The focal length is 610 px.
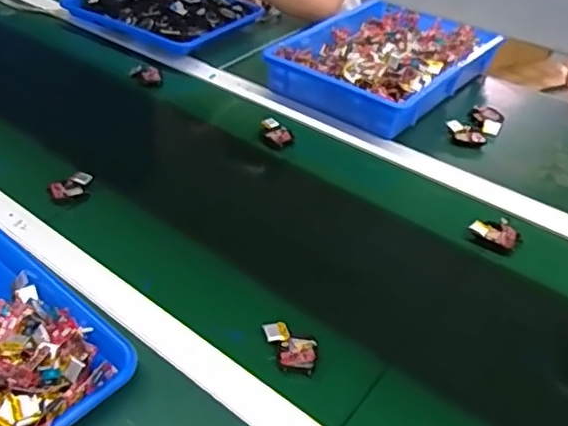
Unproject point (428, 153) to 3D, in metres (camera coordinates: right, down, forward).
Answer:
(0.191, -0.080, 0.861)

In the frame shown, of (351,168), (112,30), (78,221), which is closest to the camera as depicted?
(78,221)

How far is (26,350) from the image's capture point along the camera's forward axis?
51.1 cm

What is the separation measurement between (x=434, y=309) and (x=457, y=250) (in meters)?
0.07

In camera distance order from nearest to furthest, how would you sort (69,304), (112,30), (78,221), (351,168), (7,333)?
(7,333)
(69,304)
(78,221)
(351,168)
(112,30)

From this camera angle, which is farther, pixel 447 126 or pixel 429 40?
pixel 429 40

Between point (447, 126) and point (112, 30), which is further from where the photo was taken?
point (112, 30)

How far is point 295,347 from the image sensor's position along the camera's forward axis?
0.58 m

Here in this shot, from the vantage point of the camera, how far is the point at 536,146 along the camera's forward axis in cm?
87.9

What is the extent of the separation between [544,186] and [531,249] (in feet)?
0.45

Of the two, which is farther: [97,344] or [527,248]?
[527,248]

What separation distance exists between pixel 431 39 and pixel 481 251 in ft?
1.56

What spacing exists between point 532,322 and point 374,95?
1.140 feet

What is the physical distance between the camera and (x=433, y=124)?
0.90 meters

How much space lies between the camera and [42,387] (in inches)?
19.19

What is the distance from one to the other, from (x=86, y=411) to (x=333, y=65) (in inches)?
24.76

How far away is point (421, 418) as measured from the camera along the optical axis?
56.0 centimetres

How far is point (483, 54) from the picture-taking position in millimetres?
986

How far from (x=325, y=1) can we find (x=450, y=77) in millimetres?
312

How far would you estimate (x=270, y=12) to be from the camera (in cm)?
111.7

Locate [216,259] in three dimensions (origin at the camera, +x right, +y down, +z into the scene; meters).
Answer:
(-0.088, 0.060, 0.771)

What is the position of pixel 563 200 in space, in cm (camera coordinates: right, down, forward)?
(34.5, -1.5, 82.2)

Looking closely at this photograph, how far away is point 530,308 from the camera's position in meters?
0.74
